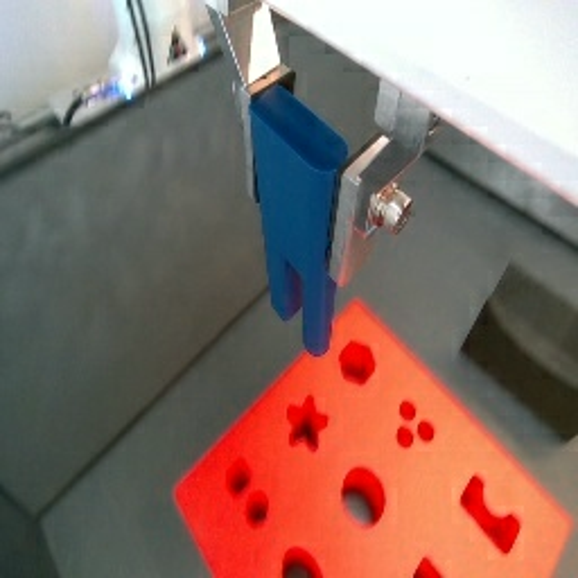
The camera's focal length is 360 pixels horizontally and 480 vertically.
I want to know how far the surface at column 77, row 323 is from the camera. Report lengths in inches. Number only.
13.5
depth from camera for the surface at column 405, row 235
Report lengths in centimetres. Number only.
50.2
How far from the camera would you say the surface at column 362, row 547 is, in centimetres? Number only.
27.2
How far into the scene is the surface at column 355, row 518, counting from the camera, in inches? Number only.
12.6
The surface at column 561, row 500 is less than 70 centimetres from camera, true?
Yes
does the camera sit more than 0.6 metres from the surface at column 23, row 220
No
